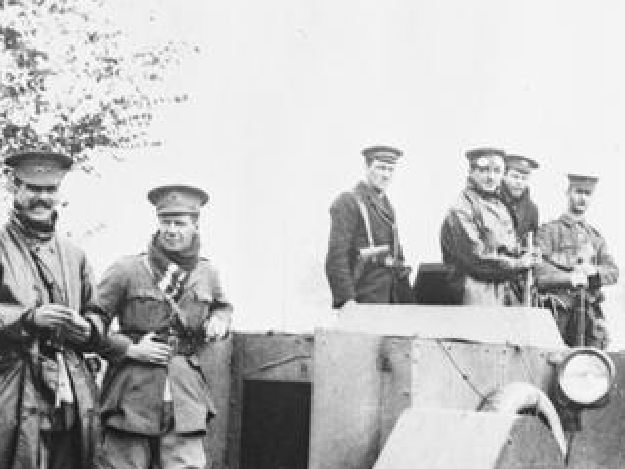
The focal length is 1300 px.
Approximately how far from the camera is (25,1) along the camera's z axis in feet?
38.8

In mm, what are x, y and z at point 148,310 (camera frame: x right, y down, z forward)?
(-766, 359, 6170)

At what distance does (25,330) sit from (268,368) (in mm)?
1516

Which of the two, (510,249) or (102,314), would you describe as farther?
(510,249)

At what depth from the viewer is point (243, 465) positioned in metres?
6.60

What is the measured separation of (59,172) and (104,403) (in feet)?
3.54

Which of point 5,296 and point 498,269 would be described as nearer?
point 5,296

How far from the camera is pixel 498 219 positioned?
309 inches

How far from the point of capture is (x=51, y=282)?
18.8 ft

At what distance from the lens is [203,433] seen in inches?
241

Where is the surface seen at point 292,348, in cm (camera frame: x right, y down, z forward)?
(-10, 57, 653)

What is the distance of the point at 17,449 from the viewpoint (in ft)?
17.9

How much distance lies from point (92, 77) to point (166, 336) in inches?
253

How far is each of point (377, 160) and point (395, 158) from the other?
0.42ft

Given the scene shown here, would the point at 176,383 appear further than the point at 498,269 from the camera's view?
No

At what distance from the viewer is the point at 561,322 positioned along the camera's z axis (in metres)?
8.61

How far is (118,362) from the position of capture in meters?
6.08

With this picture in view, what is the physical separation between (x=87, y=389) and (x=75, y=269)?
0.54 meters

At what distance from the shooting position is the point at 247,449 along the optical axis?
6606mm

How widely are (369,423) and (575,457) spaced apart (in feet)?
4.40

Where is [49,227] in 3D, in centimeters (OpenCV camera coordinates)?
(-116, -3, 584)
